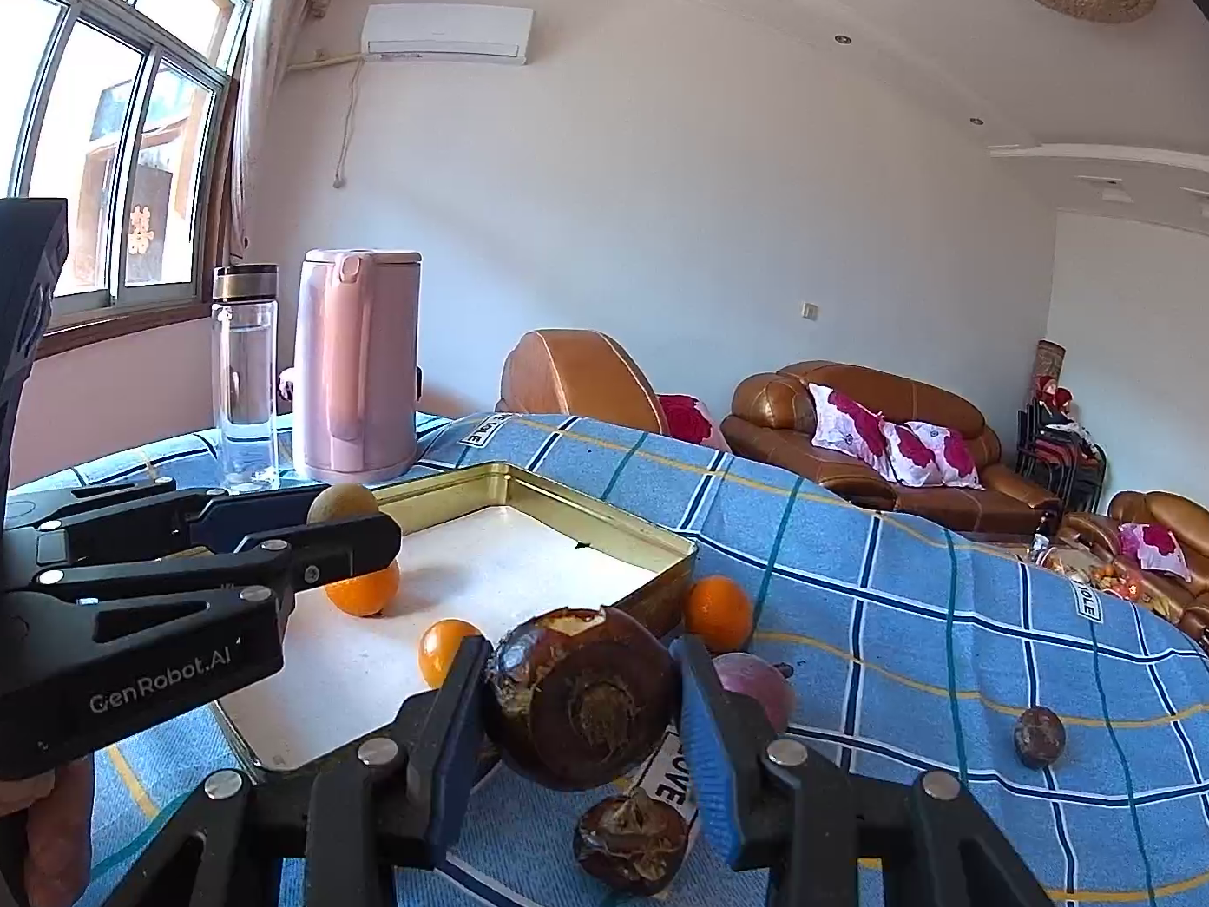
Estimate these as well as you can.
In this image, which is closer: the small dark fruit at <631, 840> or the brown chestnut at <582, 692>?
Answer:
brown chestnut
Let me know whether the brown chestnut at <582, 692> exceeds 23mm in width. (yes/no)
Answer:
yes
Report the depth value at the tray at <501, 546>. In millimetres, please.
Answer:
396
